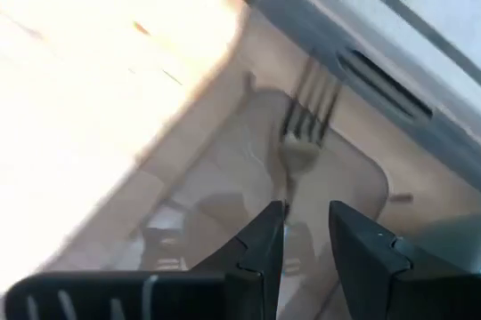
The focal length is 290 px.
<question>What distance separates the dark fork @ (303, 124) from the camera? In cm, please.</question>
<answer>19.4 centimeters</answer>
